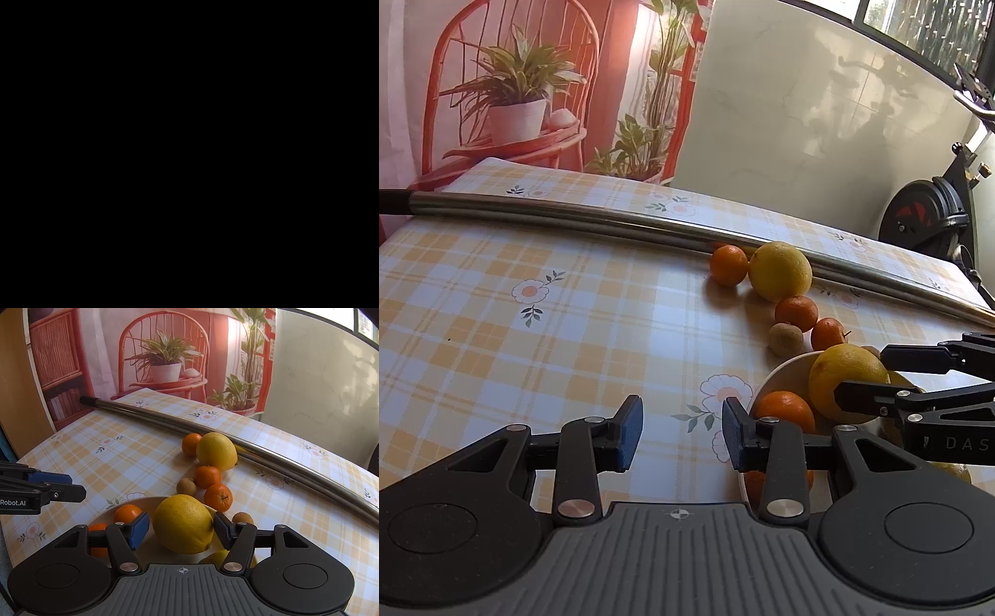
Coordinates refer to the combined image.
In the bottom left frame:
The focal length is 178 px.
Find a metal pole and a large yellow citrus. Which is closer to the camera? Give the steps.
Metal pole: pixel (284, 460), depth ≈ 24.3 cm
Large yellow citrus: pixel (183, 523), depth ≈ 12.1 cm
Depths: 12.1 < 24.3
Closer: large yellow citrus
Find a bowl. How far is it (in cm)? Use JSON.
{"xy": [135, 501], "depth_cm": 19.8}
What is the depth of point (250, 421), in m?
0.389
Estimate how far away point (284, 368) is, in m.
0.894
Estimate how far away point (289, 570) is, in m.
0.049
